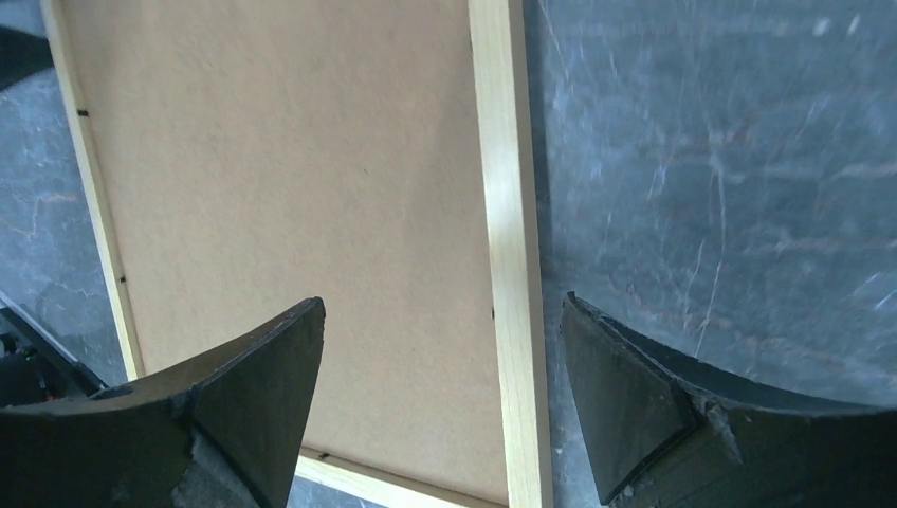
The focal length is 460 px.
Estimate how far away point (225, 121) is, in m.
0.25
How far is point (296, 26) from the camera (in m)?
0.22
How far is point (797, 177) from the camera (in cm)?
14.0
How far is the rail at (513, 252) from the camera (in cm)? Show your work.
True span ≈ 2.0 cm
Edges: (489, 255), (538, 251)
Span in pixels = √((538 − 489)² + (255 − 251)²) = 49 px
Depth = focal length × true span / span in pixels = 460 × 2.0 / 49 = 18.8 cm
